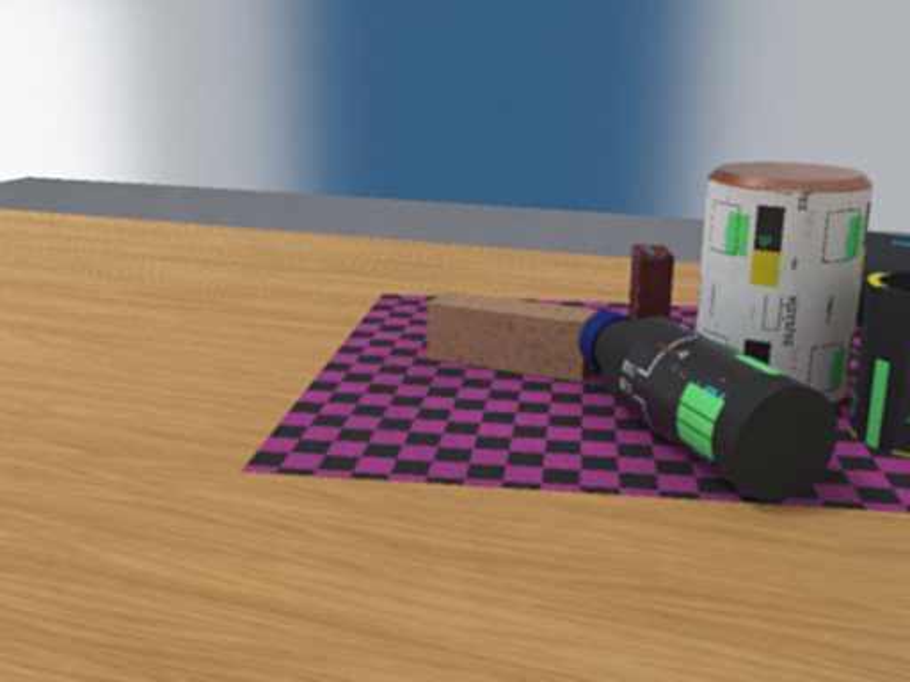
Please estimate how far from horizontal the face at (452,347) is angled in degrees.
90 deg
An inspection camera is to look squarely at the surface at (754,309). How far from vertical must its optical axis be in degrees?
90 deg
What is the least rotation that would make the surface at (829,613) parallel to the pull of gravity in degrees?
90 deg
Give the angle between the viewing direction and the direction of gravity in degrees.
73 deg
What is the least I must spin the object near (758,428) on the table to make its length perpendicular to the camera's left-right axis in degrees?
20 deg
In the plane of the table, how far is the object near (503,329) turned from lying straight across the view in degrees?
25 deg
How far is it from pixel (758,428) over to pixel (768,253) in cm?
11 centimeters
